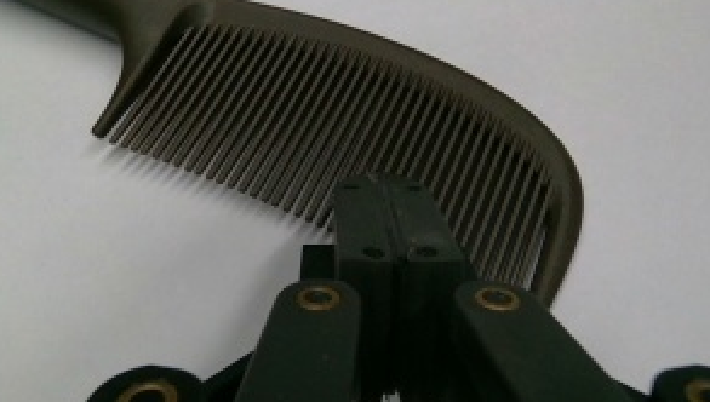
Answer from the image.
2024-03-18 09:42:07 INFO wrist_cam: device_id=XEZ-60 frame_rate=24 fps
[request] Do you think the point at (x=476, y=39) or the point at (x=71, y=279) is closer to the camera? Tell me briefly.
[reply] Should be the point at (x=71, y=279).
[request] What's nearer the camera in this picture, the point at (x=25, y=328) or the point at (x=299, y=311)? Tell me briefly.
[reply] The point at (x=299, y=311), I think.
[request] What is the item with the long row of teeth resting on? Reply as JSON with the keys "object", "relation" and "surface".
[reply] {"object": "comb", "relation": "on", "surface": "plain white surface"}
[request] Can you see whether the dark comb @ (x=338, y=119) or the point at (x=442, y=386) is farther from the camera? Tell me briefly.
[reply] The dark comb @ (x=338, y=119) is deeper.
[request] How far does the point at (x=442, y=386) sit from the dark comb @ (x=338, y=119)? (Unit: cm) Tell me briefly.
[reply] Close to 6.5cm.
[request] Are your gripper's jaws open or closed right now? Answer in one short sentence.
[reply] Your gripper's jaws are closed.
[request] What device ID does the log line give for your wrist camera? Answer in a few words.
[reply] XEZ-60
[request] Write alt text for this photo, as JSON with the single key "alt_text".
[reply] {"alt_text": "A dark comb with a handle lies on a white surface, with a black robot gripper in front of it."}
